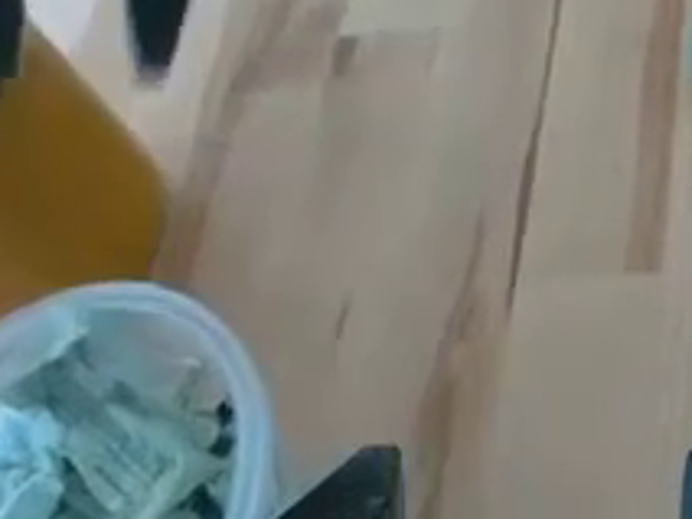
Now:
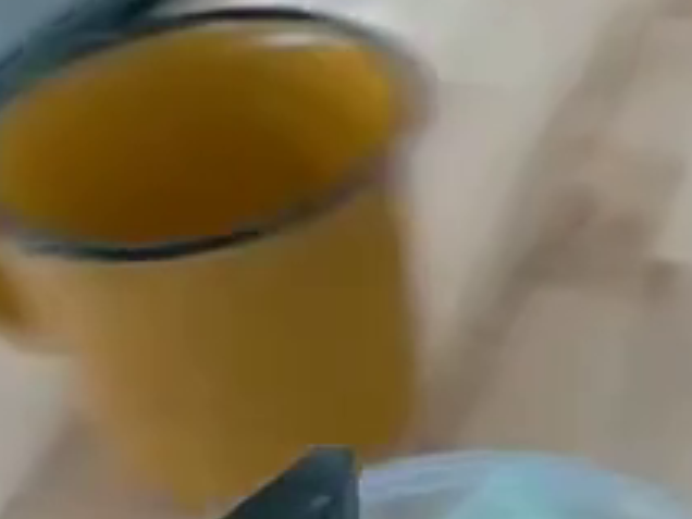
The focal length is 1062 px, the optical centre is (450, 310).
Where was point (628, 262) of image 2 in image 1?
[320, 48]
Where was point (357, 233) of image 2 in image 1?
[3, 136]
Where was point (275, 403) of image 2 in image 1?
[21, 270]
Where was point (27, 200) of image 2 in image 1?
out of view
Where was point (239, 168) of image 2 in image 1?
out of view
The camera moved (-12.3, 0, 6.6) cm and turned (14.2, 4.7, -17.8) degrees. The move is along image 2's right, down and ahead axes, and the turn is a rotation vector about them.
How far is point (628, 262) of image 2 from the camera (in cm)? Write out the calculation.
Match in image 1: (320, 48)
Lens distortion: small
Without the rotation = (320, 48) rotated by (-14.2, -4.7, 17.8) degrees = (282, 271)
Parallax in x = 282 - 628 = -346 px
Pixels from centre = 282 - 450 = -168 px
Depth = (focal length * move right - pixels from centre * move ahead) / parallax = (1062 * (-12.3) - (-168) * 6.6) / (-346) = (-13062.6 - (-1108.8)) / (-346) = -11953.8 / (-346) = 34.5 cm
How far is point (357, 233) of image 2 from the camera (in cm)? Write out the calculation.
Match in image 1: (3, 136)
Lens distortion: small
Without the rotation = (3, 136) rotated by (-14.2, -4.7, 17.8) degrees = (-53, 252)
Parallax in x = -53 - 357 = -410 px
Pixels from centre = -53 - 450 = -503 px
Depth = (focal length * move right - pixels from centre * move ahead) / parallax = (1062 * (-12.3) - (-503) * 6.6) / (-410) = (-13062.6 - (-3319.8)) / (-410) = -9742.8 / (-410) = 23.8 cm
